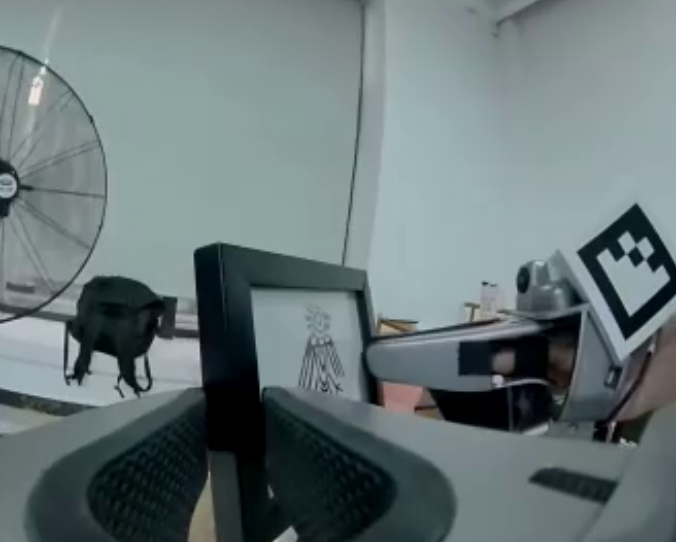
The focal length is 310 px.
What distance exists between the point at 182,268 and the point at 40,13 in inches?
64.60

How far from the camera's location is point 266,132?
4.793ft

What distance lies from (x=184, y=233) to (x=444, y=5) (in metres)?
2.086

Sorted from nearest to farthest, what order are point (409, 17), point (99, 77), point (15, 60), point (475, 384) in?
1. point (475, 384)
2. point (15, 60)
3. point (99, 77)
4. point (409, 17)

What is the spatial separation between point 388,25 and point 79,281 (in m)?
2.124

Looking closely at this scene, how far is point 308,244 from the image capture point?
1645 millimetres

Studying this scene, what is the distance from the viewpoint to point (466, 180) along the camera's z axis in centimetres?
178.9

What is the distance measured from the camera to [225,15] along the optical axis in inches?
49.44

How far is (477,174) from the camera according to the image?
1817 mm

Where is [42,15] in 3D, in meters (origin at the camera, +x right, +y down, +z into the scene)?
(-1.425, -1.351, 0.800)

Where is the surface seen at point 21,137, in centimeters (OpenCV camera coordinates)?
(-83.6, -36.5, 50.9)

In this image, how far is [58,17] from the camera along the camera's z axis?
33.51 inches

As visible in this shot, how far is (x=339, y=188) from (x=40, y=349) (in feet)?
5.545

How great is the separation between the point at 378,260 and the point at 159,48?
1558 mm

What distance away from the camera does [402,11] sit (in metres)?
1.486

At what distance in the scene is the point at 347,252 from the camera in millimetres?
1731

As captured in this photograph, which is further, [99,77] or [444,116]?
[444,116]

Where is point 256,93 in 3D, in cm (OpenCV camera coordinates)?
(-37.5, -91.2, 140.4)

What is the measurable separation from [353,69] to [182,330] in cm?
176.3

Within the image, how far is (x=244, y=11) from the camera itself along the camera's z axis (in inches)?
50.99

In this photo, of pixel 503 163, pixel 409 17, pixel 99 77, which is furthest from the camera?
pixel 503 163

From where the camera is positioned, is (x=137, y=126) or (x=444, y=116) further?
(x=444, y=116)
